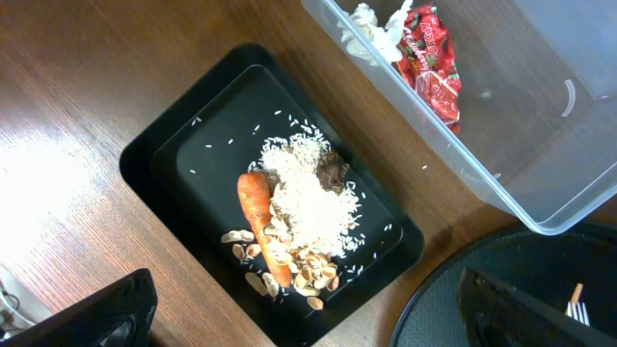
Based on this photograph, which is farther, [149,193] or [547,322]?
[149,193]

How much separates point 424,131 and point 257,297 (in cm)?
25.0

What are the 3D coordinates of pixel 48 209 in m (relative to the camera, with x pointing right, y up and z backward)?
(-0.288, -0.039, -0.342)

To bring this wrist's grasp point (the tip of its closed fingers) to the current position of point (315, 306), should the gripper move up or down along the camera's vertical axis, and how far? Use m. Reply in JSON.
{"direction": "down", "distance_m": 0.112}

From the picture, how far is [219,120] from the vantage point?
13.03 inches

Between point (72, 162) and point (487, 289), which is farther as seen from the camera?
point (72, 162)

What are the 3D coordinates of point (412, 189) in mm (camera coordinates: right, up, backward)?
(112, -16, -340)

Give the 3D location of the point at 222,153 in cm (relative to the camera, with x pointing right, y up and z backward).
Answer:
(-9.3, 2.2, -33.4)

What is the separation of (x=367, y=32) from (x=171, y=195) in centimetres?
26.3

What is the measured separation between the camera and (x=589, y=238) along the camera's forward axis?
338mm

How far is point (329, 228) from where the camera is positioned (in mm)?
338

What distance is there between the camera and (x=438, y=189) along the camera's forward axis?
1.114ft

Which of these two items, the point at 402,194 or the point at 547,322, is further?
the point at 402,194

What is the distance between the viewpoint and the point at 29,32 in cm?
32.5

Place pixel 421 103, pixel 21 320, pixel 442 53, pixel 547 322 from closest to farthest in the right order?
1. pixel 547 322
2. pixel 421 103
3. pixel 442 53
4. pixel 21 320

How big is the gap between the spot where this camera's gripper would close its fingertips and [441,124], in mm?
187

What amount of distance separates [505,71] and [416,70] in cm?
9.7

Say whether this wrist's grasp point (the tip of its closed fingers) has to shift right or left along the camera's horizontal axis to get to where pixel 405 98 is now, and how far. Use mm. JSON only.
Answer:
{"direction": "right", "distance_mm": 83}

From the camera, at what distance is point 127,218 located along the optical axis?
0.342 m

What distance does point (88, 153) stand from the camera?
0.336 meters

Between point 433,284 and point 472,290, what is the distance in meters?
0.281

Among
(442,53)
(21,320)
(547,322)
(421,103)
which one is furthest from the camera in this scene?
(21,320)

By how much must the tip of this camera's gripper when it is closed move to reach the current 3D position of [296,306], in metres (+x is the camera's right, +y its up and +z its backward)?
(-0.013, -0.113, -0.255)

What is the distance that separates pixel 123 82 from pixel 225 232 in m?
0.193

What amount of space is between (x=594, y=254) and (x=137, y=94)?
527 millimetres

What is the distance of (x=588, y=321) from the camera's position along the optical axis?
35.1 centimetres

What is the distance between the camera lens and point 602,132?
29.2 cm
